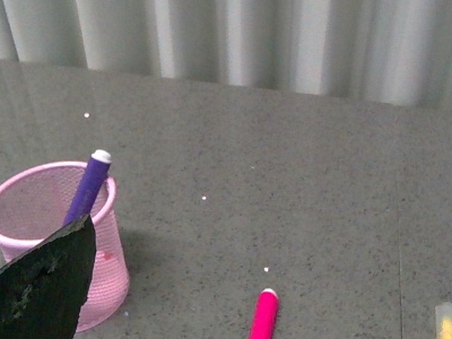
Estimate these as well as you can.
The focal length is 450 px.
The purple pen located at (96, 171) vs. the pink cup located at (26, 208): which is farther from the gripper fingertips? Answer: The pink cup
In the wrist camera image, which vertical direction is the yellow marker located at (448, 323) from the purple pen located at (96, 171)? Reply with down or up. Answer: Down
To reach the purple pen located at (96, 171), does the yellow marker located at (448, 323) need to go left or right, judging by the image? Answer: Left
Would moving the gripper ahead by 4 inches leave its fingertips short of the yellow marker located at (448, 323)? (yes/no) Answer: Yes
